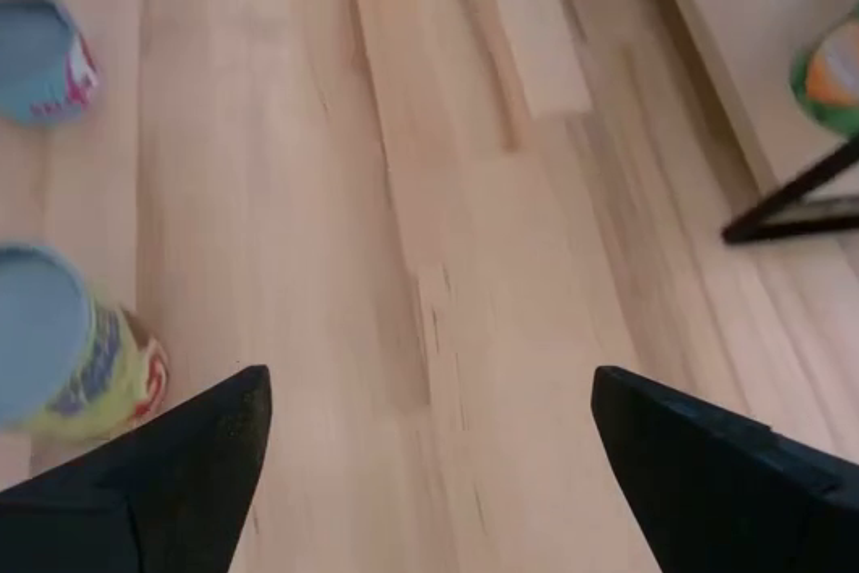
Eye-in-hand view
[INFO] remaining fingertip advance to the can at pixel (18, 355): 59 mm
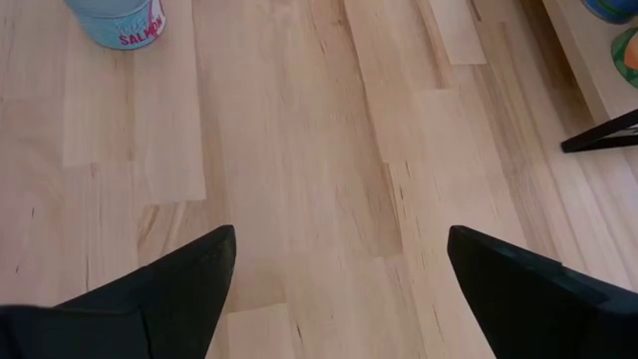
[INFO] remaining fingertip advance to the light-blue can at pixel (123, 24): 159 mm
